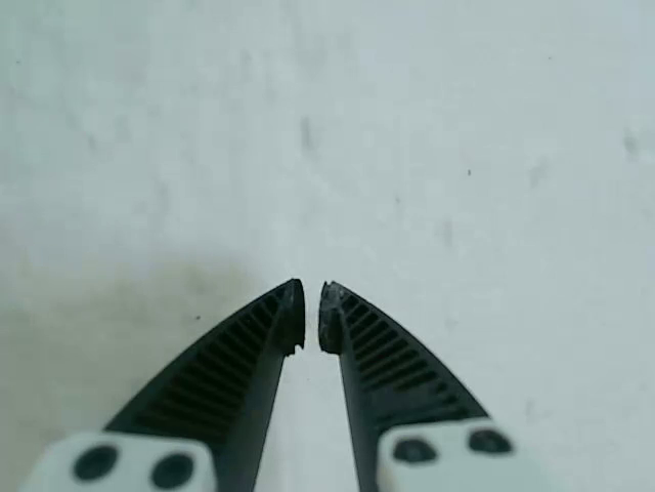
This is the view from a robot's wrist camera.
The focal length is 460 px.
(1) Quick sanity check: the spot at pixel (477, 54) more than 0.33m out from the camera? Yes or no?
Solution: no
